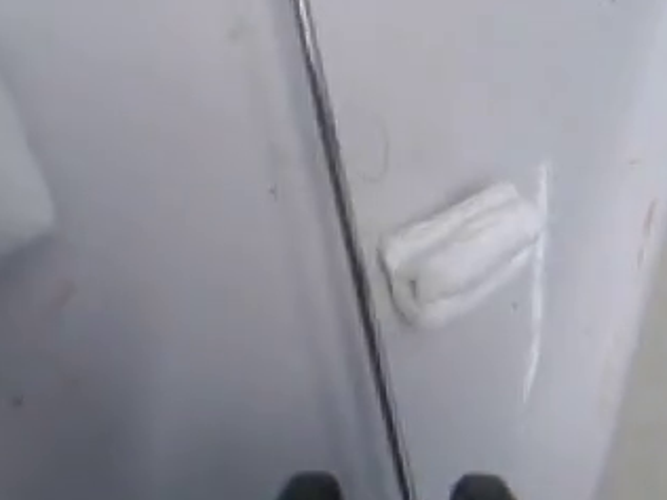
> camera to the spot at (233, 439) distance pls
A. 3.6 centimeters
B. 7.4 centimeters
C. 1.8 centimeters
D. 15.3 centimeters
D.
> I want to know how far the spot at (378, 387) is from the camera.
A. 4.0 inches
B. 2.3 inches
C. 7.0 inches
C.
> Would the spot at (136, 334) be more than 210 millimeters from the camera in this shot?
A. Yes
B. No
B.
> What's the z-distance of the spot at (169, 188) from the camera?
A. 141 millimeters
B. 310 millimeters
A.
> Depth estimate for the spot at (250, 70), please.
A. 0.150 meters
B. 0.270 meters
A.
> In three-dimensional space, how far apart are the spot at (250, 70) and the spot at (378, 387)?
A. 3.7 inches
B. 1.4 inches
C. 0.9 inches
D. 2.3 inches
D.
